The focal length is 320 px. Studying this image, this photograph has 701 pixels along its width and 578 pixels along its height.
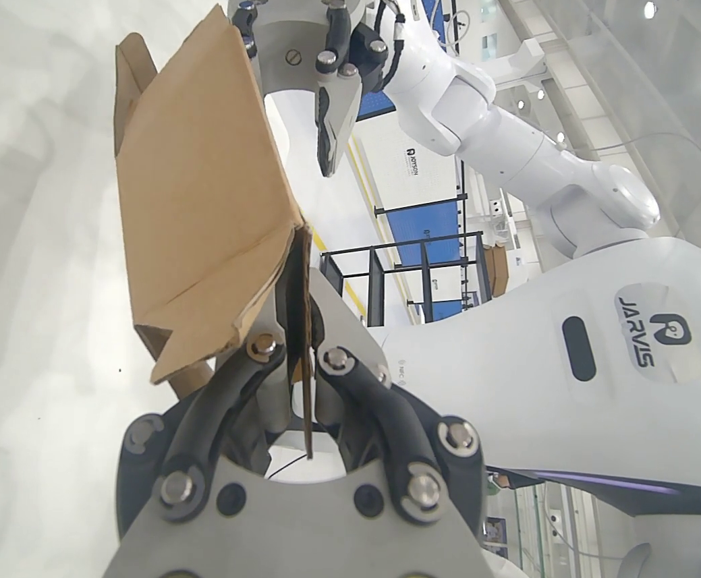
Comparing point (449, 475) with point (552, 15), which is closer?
point (449, 475)

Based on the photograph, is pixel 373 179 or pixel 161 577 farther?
pixel 373 179

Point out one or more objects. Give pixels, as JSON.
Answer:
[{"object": "carton", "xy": [194, 179]}]

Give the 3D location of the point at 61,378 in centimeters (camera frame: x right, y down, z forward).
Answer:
(-21.2, 6.8, 20.8)

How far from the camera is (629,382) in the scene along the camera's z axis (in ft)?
1.066

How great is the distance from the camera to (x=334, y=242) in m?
2.669

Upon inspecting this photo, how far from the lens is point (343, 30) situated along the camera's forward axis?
0.134 m

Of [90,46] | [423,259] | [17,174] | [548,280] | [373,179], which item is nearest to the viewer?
[17,174]

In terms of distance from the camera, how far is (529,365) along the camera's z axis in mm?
401

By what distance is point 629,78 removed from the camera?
12.665ft

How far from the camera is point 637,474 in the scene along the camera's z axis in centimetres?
32.1

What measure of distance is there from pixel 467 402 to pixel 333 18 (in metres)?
0.439

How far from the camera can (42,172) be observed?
7.82 inches

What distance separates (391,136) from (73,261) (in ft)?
12.099

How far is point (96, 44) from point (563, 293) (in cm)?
55.3

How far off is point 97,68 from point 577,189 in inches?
23.58

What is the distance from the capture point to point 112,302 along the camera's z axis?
254 mm

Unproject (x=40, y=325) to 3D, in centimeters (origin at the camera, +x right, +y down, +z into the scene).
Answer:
(-21.9, 2.7, 19.6)
